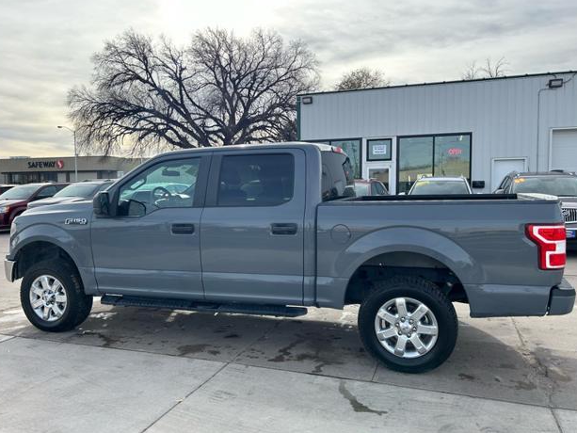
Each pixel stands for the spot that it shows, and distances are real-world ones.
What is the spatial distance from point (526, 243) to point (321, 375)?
6.50 ft

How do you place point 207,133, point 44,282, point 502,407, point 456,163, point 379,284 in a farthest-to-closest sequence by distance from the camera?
1. point 207,133
2. point 456,163
3. point 44,282
4. point 379,284
5. point 502,407

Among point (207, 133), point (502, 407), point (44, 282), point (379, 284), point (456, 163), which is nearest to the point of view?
point (502, 407)

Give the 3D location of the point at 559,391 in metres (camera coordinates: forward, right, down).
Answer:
(3.69, 2.12, 1.37)

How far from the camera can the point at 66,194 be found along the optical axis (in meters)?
13.5

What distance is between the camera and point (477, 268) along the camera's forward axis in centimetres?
383

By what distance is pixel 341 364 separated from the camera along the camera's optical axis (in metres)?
4.26

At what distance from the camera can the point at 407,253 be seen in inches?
161

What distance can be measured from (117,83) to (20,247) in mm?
34237

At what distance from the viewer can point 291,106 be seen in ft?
119

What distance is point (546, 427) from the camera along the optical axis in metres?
3.15

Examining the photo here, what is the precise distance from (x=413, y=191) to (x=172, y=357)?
28.2 feet

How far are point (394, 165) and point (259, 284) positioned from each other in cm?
1564

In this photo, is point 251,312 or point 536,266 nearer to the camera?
point 536,266

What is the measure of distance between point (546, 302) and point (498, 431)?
3.78 ft

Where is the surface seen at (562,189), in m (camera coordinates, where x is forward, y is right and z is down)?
(10.31, 6.00, -0.59)

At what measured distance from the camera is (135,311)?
6.13 metres

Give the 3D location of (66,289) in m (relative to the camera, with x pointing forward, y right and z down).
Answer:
(5.05, -2.38, 0.78)

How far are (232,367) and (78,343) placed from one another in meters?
1.83

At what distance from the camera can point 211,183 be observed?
15.2 ft

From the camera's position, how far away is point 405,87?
18.2 meters

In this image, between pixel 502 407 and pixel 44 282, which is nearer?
pixel 502 407

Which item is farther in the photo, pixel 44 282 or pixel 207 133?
pixel 207 133
